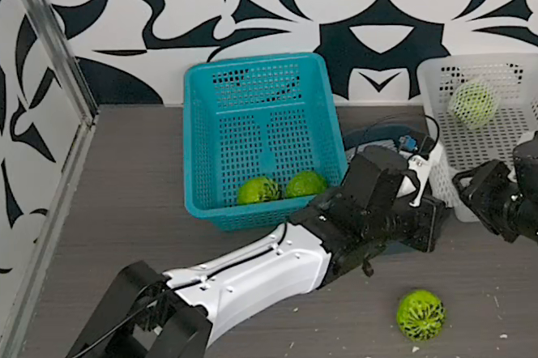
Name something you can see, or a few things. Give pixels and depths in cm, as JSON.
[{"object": "green custard apple", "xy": [420, 317], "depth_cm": 88.0}, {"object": "green custard apple sleeved", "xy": [473, 105], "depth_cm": 113.1}, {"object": "white foam net sleeve", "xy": [473, 103], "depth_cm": 112.8}, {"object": "green custard apple front", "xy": [256, 190], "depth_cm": 101.2}, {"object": "teal perforated plastic basket", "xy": [246, 118], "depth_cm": 120.1}]
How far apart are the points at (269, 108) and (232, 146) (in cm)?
11.4
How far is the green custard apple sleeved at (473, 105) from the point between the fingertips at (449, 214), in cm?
33.0
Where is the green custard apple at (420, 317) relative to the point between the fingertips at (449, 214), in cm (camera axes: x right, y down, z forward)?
-3.9, 14.8, 1.1
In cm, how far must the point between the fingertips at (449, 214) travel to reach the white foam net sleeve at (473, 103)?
32.9
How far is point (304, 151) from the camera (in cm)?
115.6
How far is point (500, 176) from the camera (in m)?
0.768
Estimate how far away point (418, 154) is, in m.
0.772
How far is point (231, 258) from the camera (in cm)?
55.9
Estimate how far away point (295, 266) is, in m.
0.592
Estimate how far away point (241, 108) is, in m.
1.206
